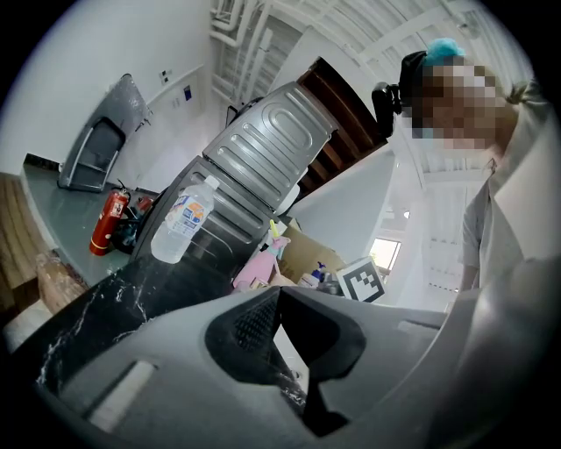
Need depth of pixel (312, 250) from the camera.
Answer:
About 0.67 m
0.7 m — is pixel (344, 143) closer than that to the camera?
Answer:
No
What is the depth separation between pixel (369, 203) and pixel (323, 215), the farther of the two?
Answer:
About 0.53 m
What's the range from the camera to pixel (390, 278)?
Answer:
About 1.36 m
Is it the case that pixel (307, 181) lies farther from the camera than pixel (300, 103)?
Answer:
Yes
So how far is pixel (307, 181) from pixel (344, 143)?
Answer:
About 0.83 m
